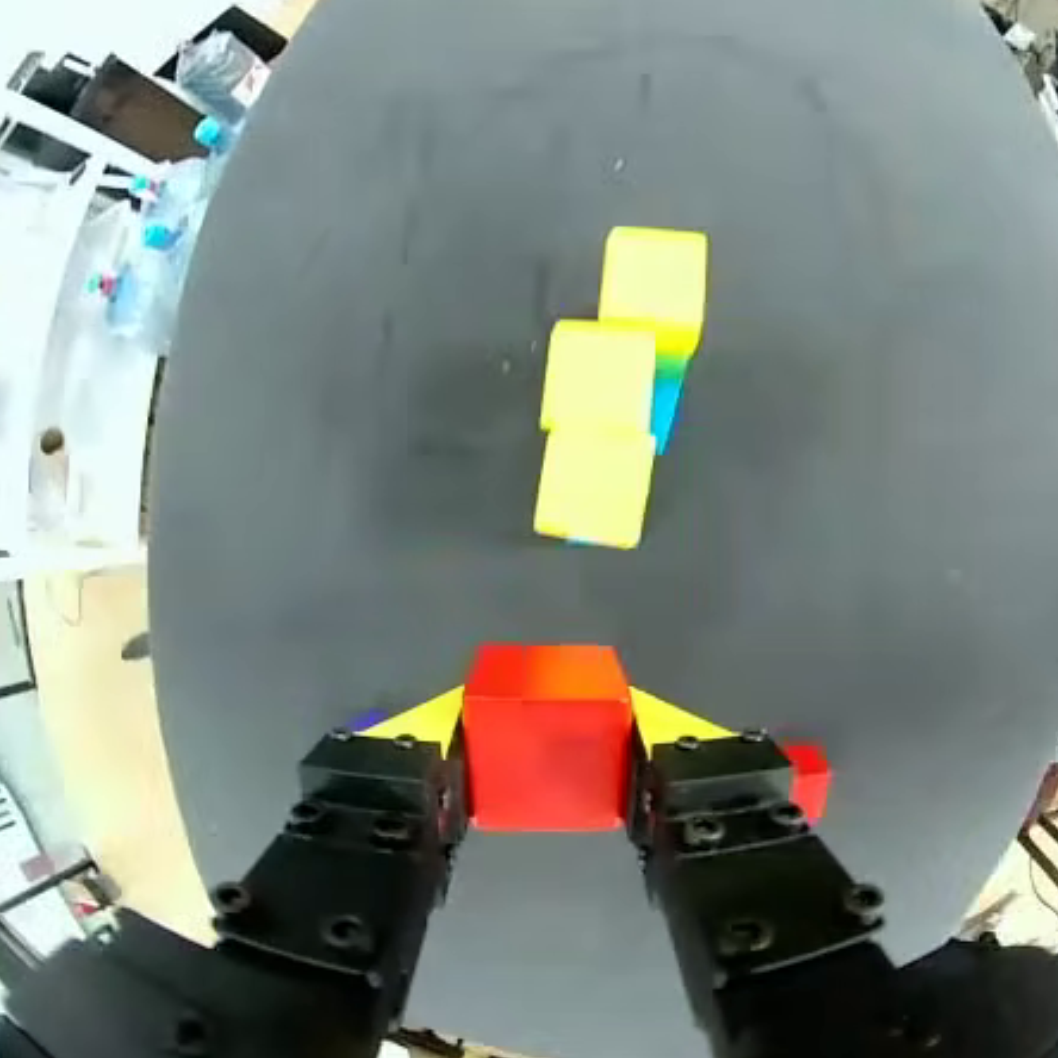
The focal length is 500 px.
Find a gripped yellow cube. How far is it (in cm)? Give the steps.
Position in the image: (599, 375)
Edges: (546, 375), (651, 375)
Size in the image = 651 − 546 = 105 px
Actual size ≈ 3.1 cm
Distance = focal length × actual size ÷ size in the image = 500 × 3.1 ÷ 105 = 14.8 cm
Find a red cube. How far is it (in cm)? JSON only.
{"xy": [546, 706], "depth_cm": 8.7}
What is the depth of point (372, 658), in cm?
26.1
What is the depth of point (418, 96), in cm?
25.1
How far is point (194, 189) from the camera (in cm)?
80.9
